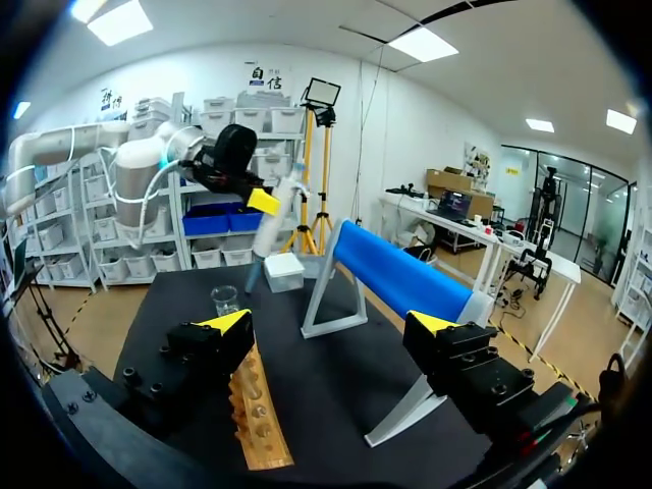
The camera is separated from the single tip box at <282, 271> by sixty-one centimetres.
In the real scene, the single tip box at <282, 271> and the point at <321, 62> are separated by two hundred fifty-nine centimetres, point to point.
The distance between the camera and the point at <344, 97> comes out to two hundred twenty-two centimetres.
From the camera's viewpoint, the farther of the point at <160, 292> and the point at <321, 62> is the point at <321, 62>.
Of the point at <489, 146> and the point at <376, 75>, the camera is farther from the point at <489, 146>.
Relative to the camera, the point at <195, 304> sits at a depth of fifty-one centimetres.
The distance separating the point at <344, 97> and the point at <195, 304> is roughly two hundred sixty-three centimetres.
